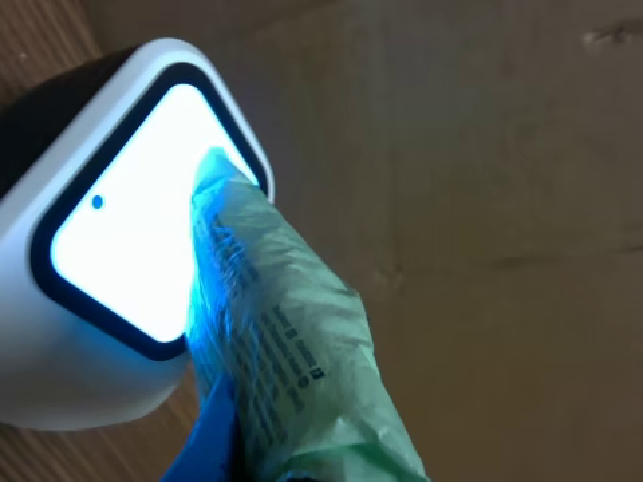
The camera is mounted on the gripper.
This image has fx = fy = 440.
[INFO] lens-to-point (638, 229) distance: 0.20 m
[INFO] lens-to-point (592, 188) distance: 0.20 m
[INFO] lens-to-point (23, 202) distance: 0.10 m
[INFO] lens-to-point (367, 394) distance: 0.07 m
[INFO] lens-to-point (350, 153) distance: 0.22 m
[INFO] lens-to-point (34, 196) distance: 0.10 m
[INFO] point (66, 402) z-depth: 0.13 m
